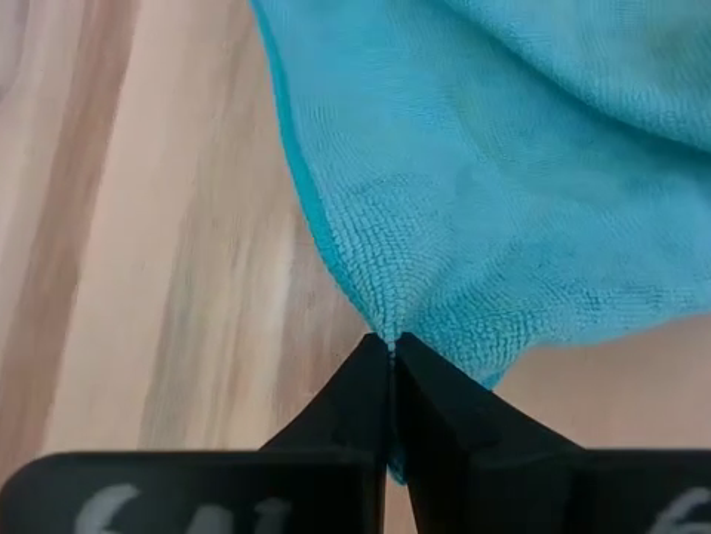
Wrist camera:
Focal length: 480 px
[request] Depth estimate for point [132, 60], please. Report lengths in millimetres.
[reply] About 211 millimetres.
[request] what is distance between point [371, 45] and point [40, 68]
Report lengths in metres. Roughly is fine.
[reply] Estimated: 0.16 metres.
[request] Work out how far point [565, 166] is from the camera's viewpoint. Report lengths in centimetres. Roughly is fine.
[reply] Maybe 16 centimetres.
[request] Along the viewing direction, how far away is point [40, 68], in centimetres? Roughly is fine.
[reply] Its depth is about 22 centimetres.
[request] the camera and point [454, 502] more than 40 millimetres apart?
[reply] yes
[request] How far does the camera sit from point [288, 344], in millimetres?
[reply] Somewhere near 187 millimetres.
